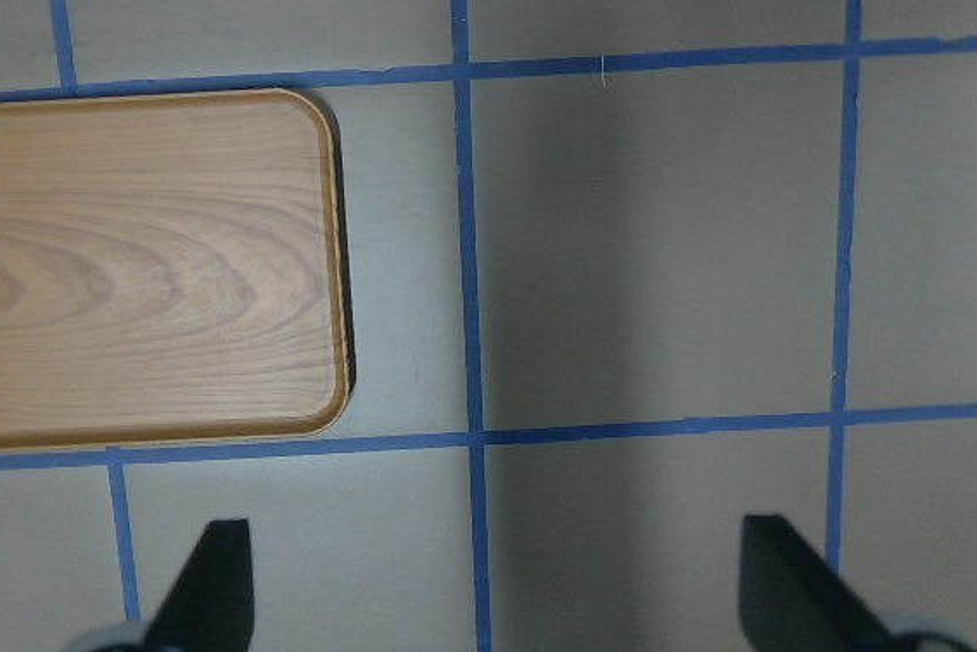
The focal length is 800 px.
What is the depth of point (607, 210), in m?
0.510
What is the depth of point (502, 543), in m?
0.548
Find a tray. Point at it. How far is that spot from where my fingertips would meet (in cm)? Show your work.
Where the fingertips would meet: at (490, 535), depth ≈ 16.0 cm
Tray: at (97, 272), depth ≈ 51.4 cm
Forward = object depth - fingertip depth = 51.4 - 16.0 = 35.4 cm
Right of the fingertips ≈ -22.6 cm
Down from the fingertips ≈ -4.0 cm
Straight-line distance = √(forward² + right² + down²) = √(35.4² + (-22.6)² + (-4.0)²) = 42.2 cm
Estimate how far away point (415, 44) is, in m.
0.492
